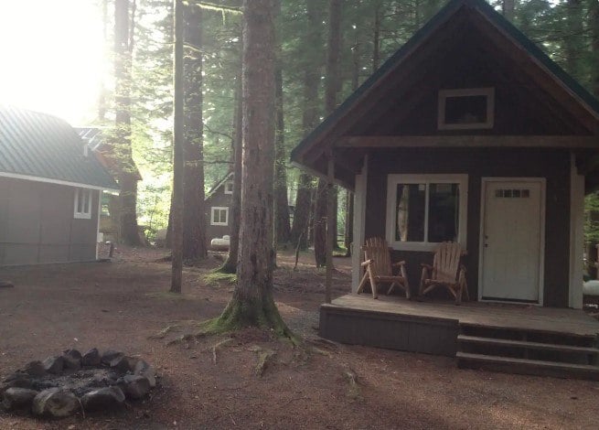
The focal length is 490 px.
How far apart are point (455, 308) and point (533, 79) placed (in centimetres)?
340

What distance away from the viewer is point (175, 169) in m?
9.54

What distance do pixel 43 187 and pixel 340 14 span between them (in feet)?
32.5

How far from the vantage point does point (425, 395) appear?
471cm

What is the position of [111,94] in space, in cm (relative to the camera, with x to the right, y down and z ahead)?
(-782, -499, 2034)

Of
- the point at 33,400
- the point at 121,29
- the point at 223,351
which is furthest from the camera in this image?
the point at 121,29

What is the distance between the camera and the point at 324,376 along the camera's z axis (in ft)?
16.4

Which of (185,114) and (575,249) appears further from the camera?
(185,114)

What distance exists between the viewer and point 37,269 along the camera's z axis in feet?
42.7

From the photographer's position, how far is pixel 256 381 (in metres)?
4.71

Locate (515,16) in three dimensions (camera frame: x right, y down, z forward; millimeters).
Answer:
(6510, -5972, 14781)

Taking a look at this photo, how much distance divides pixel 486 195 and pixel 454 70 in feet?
7.11

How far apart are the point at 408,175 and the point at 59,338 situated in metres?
5.99

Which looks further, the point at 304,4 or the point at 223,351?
the point at 304,4

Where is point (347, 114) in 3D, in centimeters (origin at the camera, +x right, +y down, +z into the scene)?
(70, -148, 725)

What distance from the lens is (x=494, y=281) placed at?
326 inches

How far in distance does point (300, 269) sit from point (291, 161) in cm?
805

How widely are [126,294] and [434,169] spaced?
6.35m

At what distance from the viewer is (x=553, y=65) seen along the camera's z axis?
640 centimetres

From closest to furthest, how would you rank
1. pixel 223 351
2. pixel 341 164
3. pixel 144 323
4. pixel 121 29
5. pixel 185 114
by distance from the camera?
pixel 223 351 → pixel 144 323 → pixel 341 164 → pixel 185 114 → pixel 121 29

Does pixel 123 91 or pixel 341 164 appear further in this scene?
pixel 123 91

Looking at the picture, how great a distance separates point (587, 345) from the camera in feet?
19.0

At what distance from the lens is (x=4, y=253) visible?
42.6 feet
